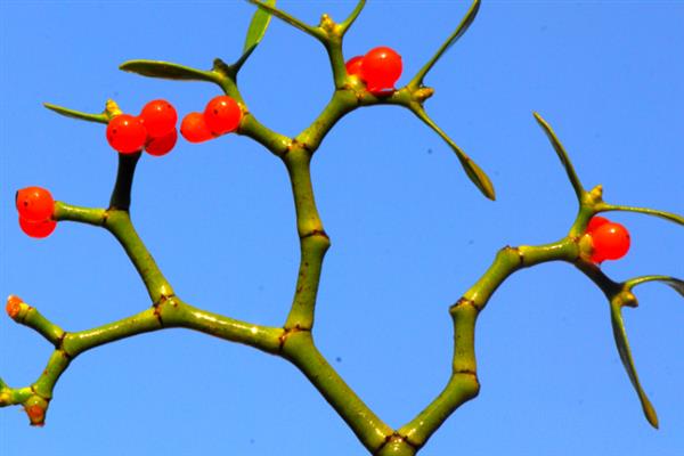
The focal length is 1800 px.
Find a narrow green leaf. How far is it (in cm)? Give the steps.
Pixel: (629, 360)
Opposite edges: (611, 301), (656, 428)
Apparent size = √((656 - 611)² + (428 - 301)²) = 135 px
Physical size ≈ 2.6 cm
Distance = focal length · physical size / apparent size = 1800 · 2.6 / 135 = 34.7 cm
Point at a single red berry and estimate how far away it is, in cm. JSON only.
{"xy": [381, 70], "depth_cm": 34.3}
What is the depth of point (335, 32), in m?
0.346
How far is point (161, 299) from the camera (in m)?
0.340
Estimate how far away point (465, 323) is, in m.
0.343
